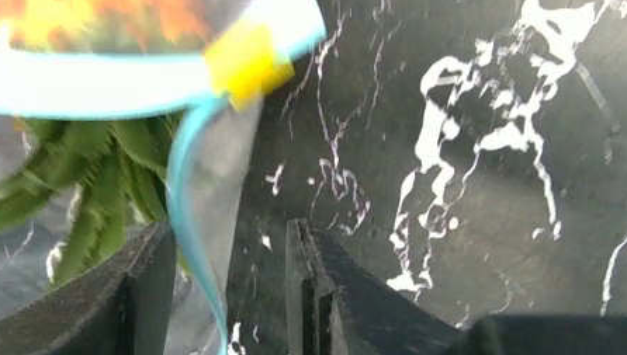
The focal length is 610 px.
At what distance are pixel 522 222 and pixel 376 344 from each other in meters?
0.22

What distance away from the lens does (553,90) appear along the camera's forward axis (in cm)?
26.1

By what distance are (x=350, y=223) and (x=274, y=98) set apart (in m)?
0.07

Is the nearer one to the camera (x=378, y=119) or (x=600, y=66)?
(x=600, y=66)

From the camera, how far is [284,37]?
4.23 inches

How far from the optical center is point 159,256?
0.415 feet

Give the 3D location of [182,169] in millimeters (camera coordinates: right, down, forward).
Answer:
(-28, -2, 128)

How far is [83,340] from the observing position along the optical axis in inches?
3.23

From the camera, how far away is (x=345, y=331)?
0.08 meters

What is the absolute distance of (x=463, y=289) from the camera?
28.9cm

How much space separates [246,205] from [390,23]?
0.395 ft

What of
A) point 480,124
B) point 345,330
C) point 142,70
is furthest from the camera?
point 480,124

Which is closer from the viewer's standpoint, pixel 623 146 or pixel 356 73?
pixel 623 146

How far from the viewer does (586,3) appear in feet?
0.82

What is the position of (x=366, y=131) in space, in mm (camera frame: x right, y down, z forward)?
(24, -22, 294)

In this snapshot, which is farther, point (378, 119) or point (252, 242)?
point (252, 242)

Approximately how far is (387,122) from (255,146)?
7.2 centimetres

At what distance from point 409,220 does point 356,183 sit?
3.1 centimetres

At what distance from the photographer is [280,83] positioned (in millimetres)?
308

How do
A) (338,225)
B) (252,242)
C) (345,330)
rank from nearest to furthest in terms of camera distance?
(345,330) → (338,225) → (252,242)

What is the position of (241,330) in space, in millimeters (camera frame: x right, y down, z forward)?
(-41, 85, 341)

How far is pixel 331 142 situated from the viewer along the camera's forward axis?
0.992ft

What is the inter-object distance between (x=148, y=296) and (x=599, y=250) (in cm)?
21.1
